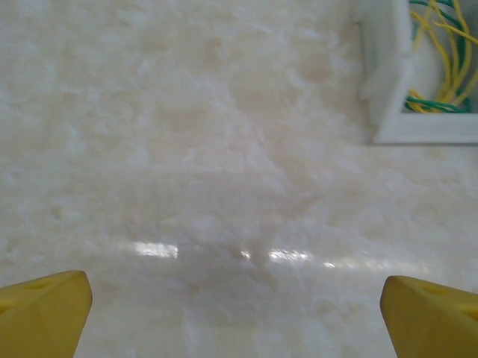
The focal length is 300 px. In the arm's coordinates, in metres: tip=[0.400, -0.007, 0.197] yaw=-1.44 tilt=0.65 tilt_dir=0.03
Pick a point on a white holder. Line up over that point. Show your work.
White holder: at (384, 20)
Where the gripper would land: (220, 256)
Error right in the picture ≈ 0.143 m
Error up in the picture ≈ 0.211 m
Picture right, in the arm's axes = (cos(yaw), sin(yaw)) = (cos(-1.44), sin(-1.44)) = (0.130, -0.991)
Picture up, in the arm's axes = (-sin(yaw), cos(yaw)) = (0.991, 0.130)
Move = error right × picture right + error up × picture up = 0.143 × (0.130, -0.991) + 0.211 × (0.991, 0.130) = (0.228, -0.114) m
New position = tip + move = (0.400, -0.007) + (0.228, -0.114) = (0.628, -0.121) m
Distance to move = √(0.228² + (-0.114)²) = 0.255 m
Lined up to begin with (within 0.02 m)? 0.255 ≥ 0.02, so no
